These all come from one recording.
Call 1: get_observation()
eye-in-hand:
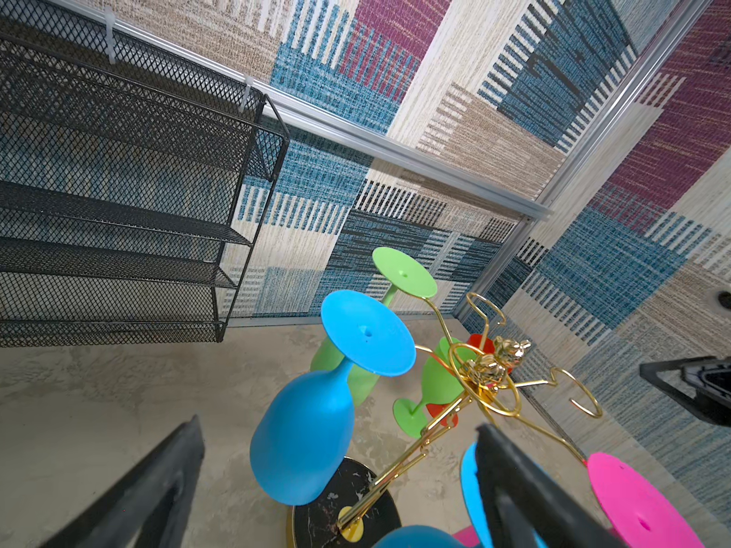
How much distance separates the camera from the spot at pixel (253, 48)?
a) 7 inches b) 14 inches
b)
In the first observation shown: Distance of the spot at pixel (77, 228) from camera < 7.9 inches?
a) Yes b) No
b)
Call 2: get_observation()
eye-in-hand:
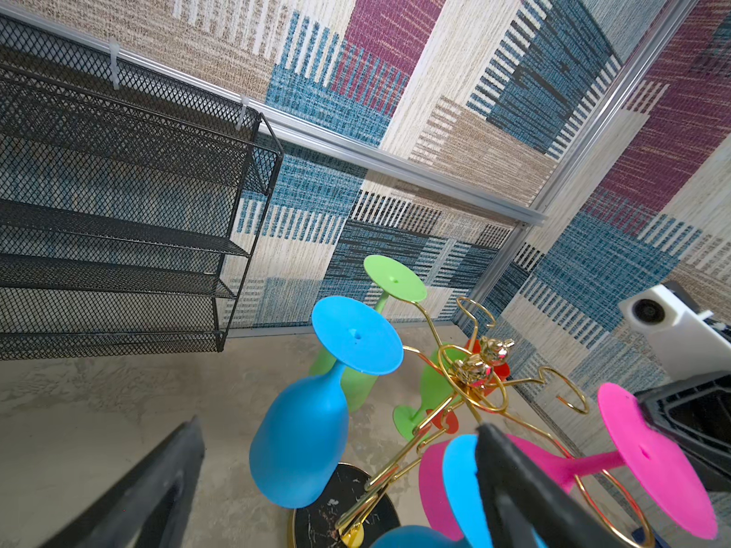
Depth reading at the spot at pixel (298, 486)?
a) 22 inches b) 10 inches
b)
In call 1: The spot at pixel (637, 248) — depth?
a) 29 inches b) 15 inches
a)
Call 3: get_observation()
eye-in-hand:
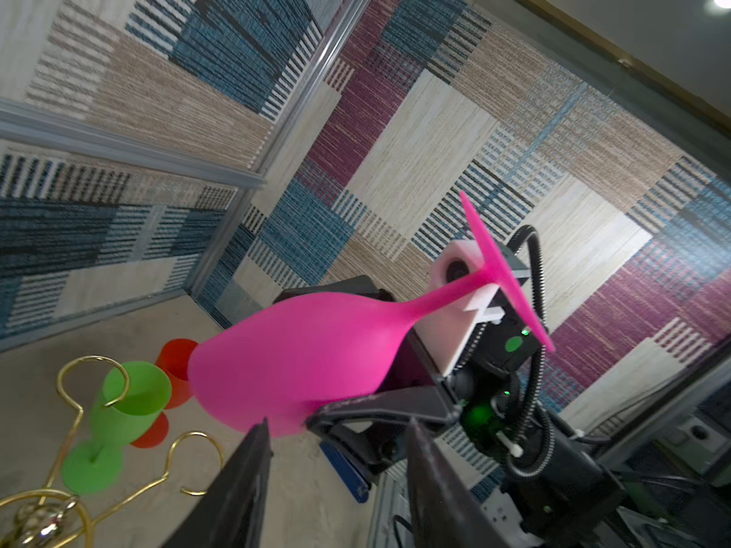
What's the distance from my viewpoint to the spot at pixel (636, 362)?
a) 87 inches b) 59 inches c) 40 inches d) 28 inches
d)
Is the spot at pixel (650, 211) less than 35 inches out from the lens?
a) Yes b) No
a)
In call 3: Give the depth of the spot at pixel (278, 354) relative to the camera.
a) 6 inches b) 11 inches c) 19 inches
a)
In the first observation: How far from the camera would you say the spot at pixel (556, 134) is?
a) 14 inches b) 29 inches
b)
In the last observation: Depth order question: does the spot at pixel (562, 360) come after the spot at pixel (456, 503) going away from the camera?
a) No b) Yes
b)
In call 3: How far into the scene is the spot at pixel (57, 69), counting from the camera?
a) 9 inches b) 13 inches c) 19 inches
b)
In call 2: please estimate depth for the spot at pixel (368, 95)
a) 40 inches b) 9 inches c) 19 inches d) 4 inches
c)
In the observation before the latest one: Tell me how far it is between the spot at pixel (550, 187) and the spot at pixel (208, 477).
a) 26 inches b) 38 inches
b)
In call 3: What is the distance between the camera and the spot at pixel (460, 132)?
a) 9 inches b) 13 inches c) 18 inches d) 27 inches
d)
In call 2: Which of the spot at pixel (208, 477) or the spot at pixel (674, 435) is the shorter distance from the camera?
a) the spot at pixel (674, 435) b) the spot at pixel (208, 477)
a)
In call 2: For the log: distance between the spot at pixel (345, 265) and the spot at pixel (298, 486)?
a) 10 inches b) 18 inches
b)
